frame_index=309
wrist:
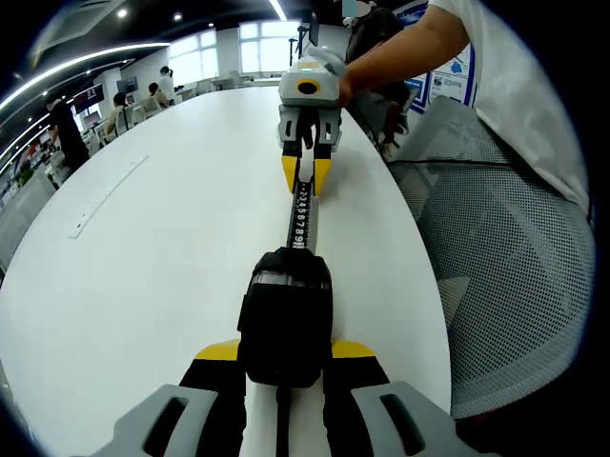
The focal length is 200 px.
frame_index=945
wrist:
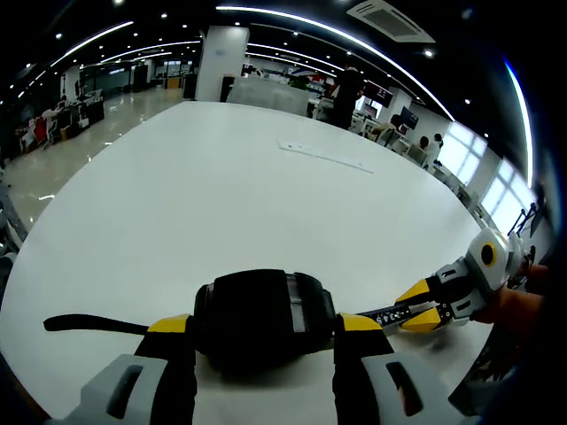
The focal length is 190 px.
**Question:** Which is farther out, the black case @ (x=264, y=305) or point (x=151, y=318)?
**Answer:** point (x=151, y=318)

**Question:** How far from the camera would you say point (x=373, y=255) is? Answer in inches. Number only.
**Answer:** 9.5

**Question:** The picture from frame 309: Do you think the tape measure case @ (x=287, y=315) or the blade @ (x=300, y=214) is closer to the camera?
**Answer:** tape measure case

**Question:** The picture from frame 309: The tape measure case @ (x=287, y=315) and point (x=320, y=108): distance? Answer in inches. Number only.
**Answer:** 10.8

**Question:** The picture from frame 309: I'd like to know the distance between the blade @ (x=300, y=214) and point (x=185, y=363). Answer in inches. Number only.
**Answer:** 8.1

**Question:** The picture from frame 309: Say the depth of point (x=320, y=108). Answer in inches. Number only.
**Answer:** 9.6

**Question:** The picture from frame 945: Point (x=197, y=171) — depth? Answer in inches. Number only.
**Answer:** 11.3

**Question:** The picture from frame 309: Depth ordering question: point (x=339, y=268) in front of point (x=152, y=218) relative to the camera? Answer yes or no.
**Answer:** yes

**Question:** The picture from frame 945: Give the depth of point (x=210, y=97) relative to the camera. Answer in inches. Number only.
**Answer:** 157.5

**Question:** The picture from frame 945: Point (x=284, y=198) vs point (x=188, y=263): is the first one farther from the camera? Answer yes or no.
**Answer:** yes

